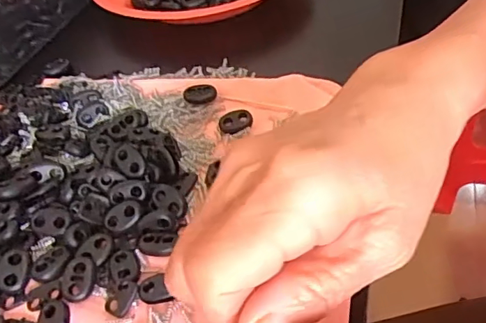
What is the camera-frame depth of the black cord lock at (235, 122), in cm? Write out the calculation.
Edges: (218, 128), (252, 115)
Actual size parallel to the image plane: about 2.3 cm
Size in the image = sqrt((252 - 218)^2 + (128 - 115)^2) = 36 px
Focal length: about 490 px
Distance = focal length * actual size / size in the image = 490 * 2.3 / 36 = 31.3 cm
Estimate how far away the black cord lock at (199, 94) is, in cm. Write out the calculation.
Edges: (182, 96), (217, 93)
Actual size parallel to the image plane: about 2.4 cm
Size in the image = sqrt((217 - 182)^2 + (96 - 93)^2) = 35 px
Distance = focal length * actual size / size in the image = 490 * 2.4 / 35 = 33.6 cm
